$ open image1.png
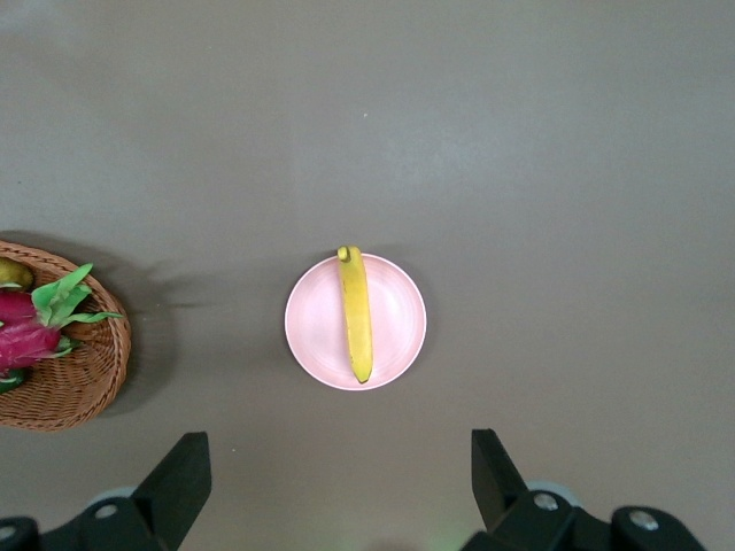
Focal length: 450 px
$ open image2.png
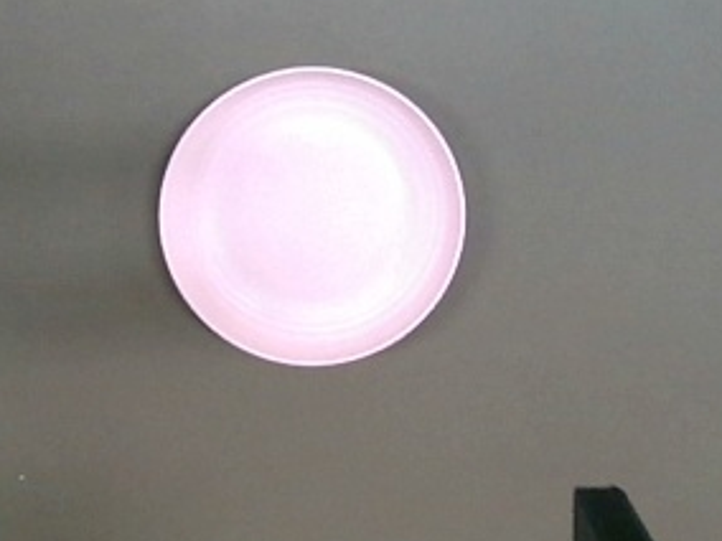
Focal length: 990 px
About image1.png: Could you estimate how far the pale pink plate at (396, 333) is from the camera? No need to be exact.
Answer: That's 64 centimetres.
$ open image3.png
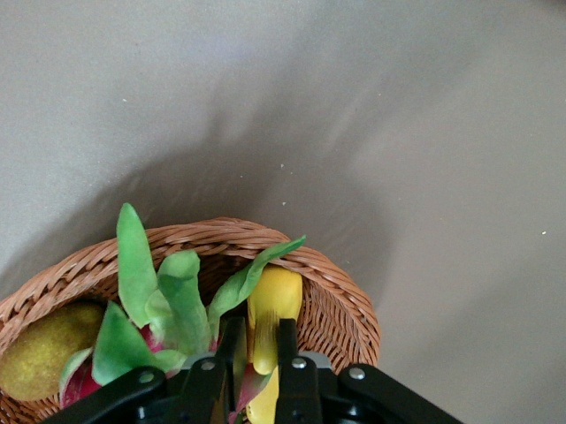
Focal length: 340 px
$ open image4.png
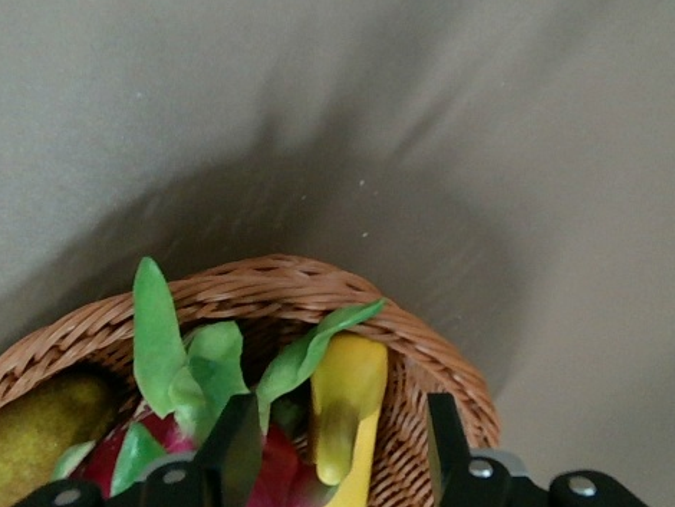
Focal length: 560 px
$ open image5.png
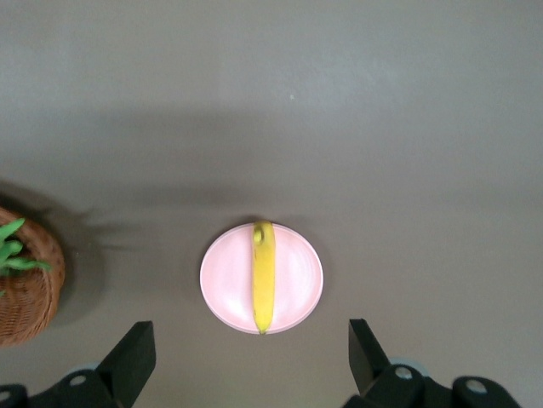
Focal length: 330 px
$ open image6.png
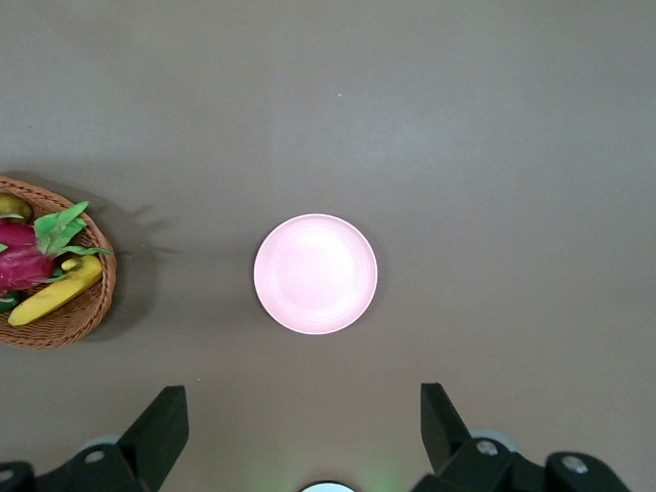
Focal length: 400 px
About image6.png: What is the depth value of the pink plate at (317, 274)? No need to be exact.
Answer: I'd say 65 centimetres.
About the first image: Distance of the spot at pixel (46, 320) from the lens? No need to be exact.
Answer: It's about 53 centimetres away.
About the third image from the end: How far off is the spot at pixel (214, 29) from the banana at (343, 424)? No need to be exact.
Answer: Around 16 centimetres.
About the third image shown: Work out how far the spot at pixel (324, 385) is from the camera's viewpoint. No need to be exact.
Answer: Roughly 11 centimetres.
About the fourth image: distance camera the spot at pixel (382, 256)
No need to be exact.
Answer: It's roughly 29 centimetres from the lens.
